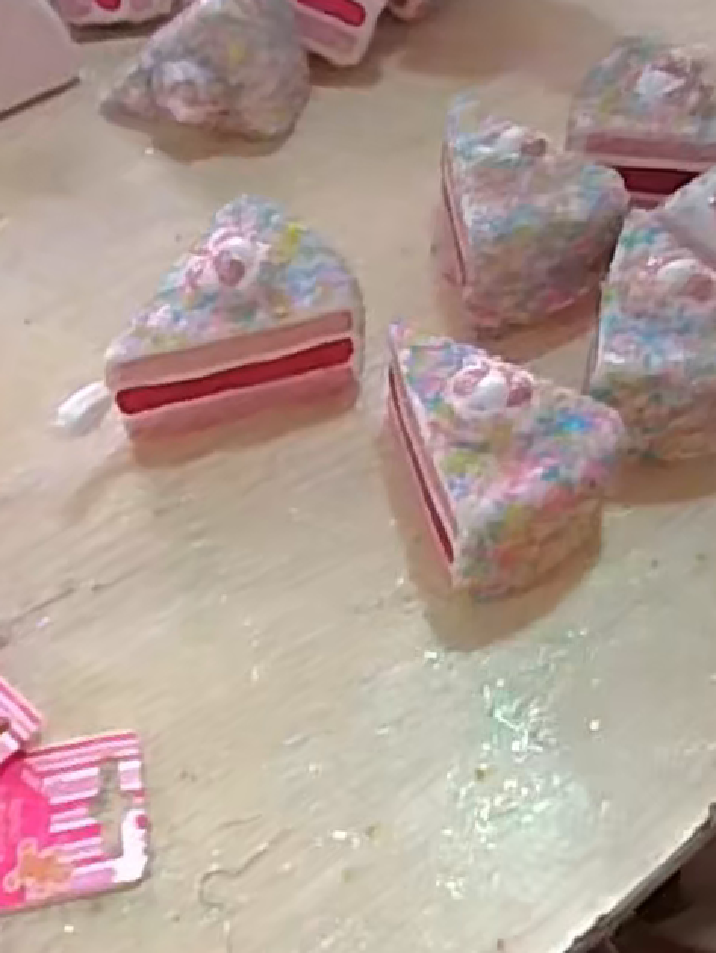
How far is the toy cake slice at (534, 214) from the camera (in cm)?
43.8
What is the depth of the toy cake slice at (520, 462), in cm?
37.3
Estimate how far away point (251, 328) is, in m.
0.38
